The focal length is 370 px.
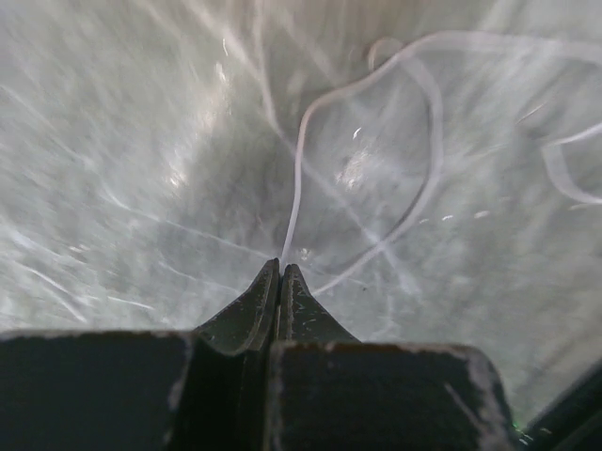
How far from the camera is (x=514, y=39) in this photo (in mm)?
137

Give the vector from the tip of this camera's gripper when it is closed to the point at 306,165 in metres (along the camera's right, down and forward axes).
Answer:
(0.009, -0.043, 0.004)

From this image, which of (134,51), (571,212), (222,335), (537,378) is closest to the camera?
(222,335)

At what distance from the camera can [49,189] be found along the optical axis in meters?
0.15

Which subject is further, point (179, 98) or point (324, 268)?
point (324, 268)

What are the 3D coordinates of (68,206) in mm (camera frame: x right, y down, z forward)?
(-99, -9, 156)

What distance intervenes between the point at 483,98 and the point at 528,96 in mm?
18

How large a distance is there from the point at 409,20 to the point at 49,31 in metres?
0.13

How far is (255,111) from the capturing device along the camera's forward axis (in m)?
0.14

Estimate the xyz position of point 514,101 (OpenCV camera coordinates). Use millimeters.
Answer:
(86, -50, 146)

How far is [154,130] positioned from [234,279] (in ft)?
0.24

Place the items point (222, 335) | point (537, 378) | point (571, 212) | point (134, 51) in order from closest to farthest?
point (222, 335) < point (134, 51) < point (571, 212) < point (537, 378)

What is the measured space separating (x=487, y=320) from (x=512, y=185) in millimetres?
72

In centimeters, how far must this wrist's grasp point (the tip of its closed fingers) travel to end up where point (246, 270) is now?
2.8

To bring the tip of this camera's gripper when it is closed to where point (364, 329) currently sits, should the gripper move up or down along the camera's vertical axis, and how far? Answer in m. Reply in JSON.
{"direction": "down", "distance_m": 0.034}

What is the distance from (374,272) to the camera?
173mm

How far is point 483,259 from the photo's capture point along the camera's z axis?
0.17 meters

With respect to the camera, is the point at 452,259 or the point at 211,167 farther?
the point at 452,259

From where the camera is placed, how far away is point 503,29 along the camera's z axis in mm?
135

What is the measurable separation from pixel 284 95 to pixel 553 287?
15.9cm

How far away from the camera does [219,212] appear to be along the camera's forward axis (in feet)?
0.52

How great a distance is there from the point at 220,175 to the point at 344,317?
9.1cm

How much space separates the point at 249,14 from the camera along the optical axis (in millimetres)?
131

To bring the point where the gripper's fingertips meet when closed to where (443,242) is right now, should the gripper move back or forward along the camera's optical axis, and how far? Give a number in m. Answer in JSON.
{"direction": "forward", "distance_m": 0.019}

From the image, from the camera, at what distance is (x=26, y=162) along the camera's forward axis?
14.8 centimetres

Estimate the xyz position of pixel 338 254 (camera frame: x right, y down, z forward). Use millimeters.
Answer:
(18, 12, 169)

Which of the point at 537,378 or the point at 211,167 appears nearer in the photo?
the point at 211,167
